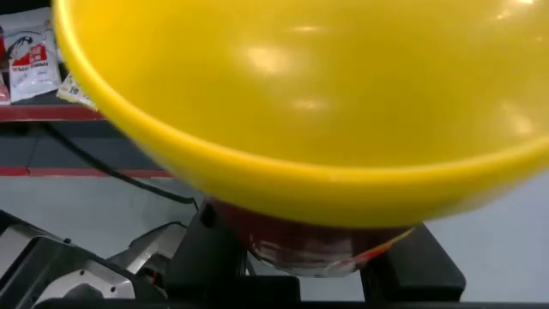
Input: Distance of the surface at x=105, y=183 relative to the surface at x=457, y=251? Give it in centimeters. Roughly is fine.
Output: Approx. 138 cm
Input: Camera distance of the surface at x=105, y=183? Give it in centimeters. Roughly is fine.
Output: Approx. 115 cm
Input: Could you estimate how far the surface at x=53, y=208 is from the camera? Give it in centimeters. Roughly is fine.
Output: Approx. 116 cm
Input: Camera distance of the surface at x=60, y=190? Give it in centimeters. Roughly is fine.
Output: Approx. 117 cm
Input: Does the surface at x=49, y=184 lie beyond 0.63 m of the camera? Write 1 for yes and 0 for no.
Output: 1
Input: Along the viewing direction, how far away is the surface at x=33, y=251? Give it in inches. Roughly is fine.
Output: Approx. 17 in
